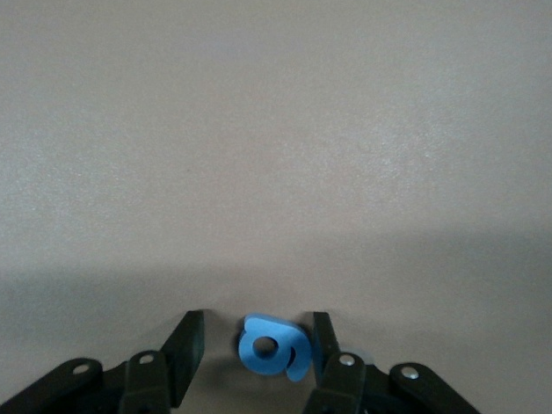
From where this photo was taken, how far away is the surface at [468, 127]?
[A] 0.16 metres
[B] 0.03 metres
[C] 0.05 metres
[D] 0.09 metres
A
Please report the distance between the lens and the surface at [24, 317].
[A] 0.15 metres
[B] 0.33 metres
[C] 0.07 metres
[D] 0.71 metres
A
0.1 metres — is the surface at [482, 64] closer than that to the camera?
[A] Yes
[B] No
B
